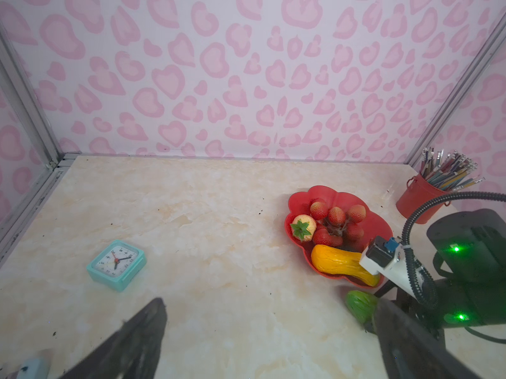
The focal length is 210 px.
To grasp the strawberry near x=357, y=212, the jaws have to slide right.
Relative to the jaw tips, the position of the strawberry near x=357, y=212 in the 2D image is higher.
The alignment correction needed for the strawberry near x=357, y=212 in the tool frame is 189 millimetres to the right and 153 millimetres down.
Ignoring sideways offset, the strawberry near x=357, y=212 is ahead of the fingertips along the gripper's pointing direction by 314 millimetres.
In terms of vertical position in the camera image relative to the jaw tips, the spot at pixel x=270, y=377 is further down.
